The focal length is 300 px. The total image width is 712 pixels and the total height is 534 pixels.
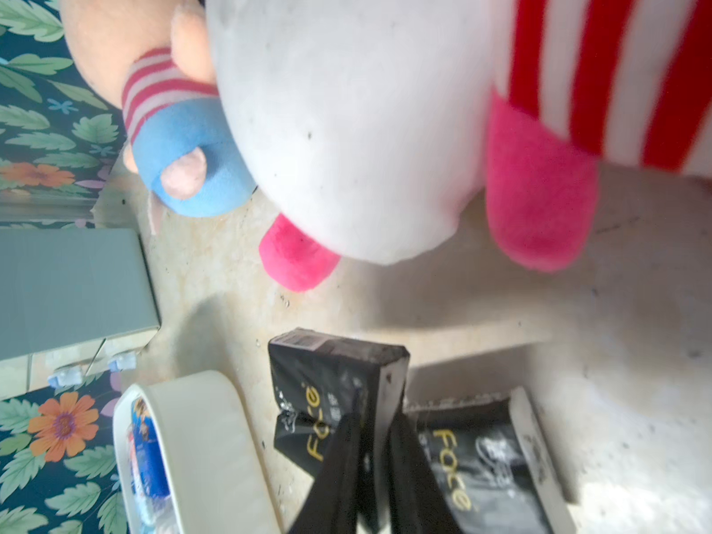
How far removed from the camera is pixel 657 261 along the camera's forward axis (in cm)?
9.0

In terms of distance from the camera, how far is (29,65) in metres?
0.329

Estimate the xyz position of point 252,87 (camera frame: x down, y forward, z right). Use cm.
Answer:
(-4.8, 8.5, -2.9)

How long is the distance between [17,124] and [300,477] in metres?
0.542

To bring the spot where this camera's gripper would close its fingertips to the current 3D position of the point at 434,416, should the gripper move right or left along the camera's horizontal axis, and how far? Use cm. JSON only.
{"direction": "right", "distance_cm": 3.0}

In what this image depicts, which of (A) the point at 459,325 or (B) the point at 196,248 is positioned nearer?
(A) the point at 459,325

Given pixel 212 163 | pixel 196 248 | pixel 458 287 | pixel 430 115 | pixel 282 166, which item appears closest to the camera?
pixel 430 115

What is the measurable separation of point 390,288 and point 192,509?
0.641 ft

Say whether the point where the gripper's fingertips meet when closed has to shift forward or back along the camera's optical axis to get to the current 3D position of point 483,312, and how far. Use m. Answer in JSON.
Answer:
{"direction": "forward", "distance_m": 0.029}

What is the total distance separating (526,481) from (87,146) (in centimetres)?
64.6

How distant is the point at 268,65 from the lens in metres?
0.079

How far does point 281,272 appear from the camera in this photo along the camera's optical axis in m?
0.119

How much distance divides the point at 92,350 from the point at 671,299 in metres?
0.488

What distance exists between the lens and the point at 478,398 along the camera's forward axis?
123 millimetres

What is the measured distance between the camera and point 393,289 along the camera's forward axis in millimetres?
153

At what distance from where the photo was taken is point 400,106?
2.64 inches

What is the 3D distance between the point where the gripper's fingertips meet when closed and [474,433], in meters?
0.043

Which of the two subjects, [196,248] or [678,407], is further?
[196,248]

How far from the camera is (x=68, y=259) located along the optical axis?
1.119 ft

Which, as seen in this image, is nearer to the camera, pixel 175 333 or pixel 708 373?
pixel 708 373

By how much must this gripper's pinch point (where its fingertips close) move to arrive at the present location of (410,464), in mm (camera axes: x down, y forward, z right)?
(-6, -25, 10)

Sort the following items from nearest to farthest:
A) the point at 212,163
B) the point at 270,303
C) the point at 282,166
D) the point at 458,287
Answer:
the point at 282,166, the point at 458,287, the point at 212,163, the point at 270,303

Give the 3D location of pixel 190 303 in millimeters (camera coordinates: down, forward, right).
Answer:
(35, 316, -172)

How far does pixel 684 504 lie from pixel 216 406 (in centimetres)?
26.6

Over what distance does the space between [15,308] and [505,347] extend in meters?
0.432

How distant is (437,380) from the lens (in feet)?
0.465

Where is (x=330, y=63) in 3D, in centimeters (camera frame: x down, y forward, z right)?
(-4.4, 6.8, -0.6)
